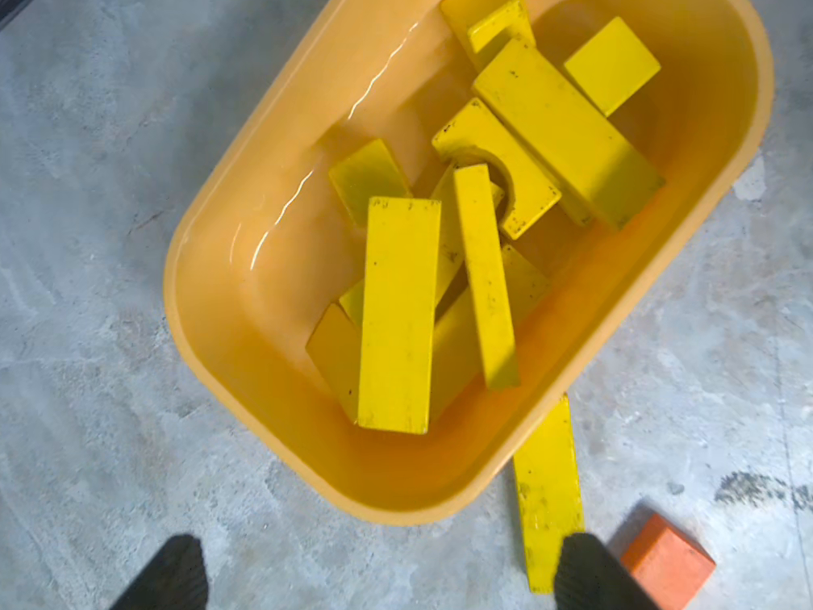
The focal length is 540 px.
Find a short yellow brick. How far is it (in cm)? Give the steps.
Location: (611, 66)
Endpoints: (583, 92), (640, 41)
Size in pixels = sqrt((640 - 583)^2 + (92 - 41)^2) = 76 px
Actual size: about 3.2 cm
Depth = focal length * actual size / size in pixels = 540 * 3.2 / 76 = 22.7 cm
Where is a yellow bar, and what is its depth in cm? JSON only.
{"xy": [472, 181], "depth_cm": 23.2}
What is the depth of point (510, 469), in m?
0.279
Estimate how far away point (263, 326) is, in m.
0.287
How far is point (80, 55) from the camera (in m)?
0.311
